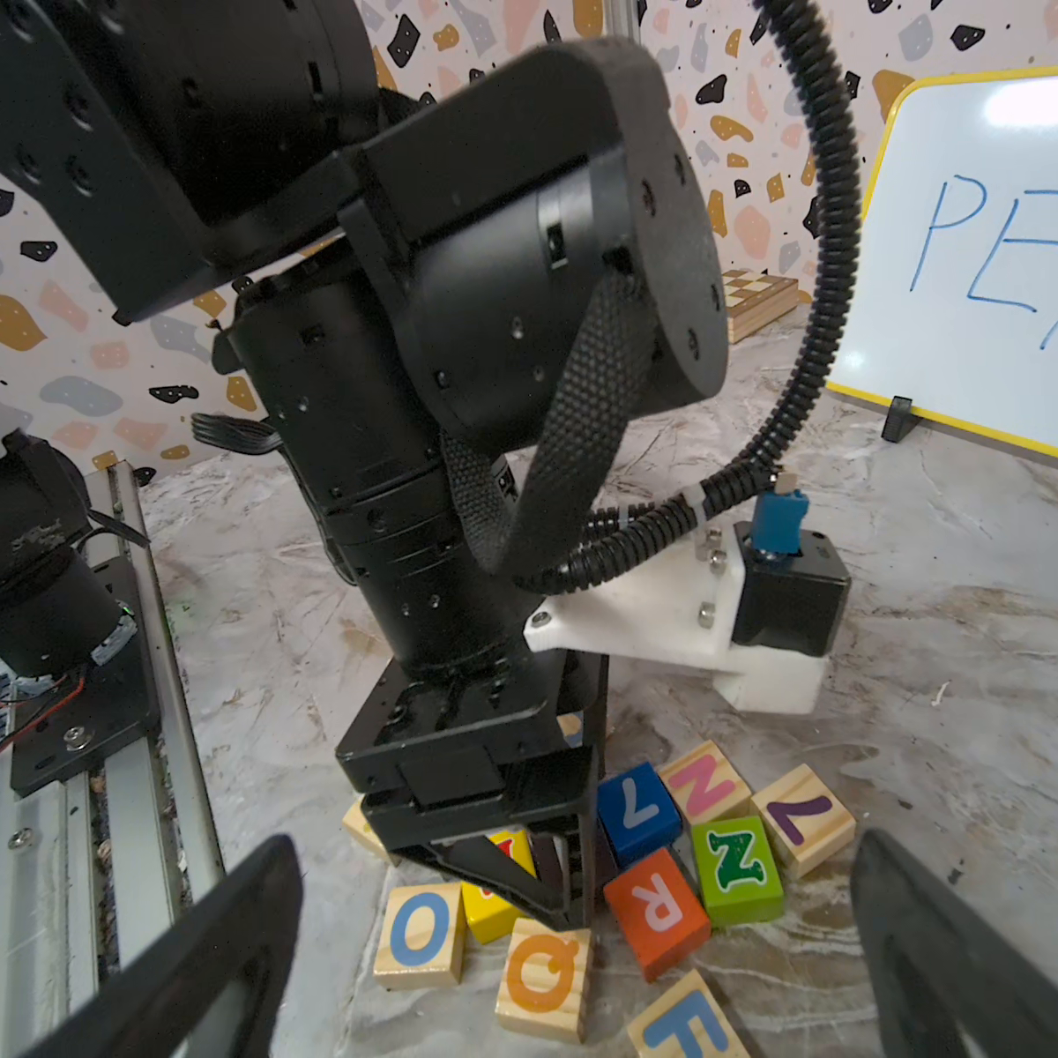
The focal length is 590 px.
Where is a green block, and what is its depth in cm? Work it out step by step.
Position in the image: (741, 887)
Edge pixels: (698, 878), (776, 864)
Size in the image = √((776 - 698)² + (878 - 864)²) = 79 px
True size ≈ 2.9 cm
Distance = focal length × true size / size in the image = 590 × 2.9 / 79 = 21.7 cm
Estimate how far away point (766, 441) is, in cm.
16.7
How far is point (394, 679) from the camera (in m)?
0.187
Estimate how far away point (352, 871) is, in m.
0.264
